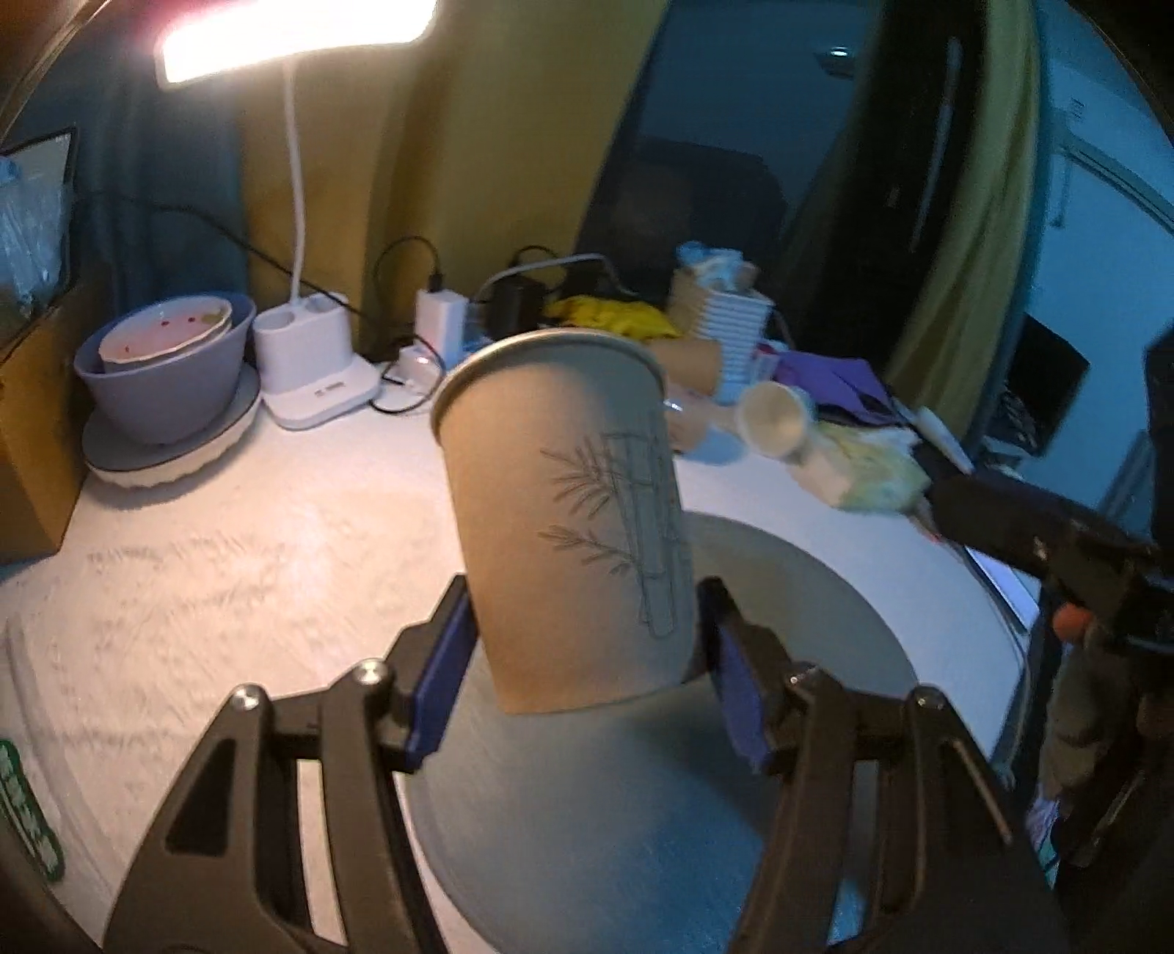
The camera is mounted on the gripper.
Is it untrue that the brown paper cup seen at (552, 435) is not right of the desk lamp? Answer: Yes
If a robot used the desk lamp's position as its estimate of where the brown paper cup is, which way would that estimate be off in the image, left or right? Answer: Left
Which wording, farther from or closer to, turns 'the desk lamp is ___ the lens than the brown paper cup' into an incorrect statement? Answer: Closer to
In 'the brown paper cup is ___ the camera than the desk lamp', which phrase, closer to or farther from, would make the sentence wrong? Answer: Farther from
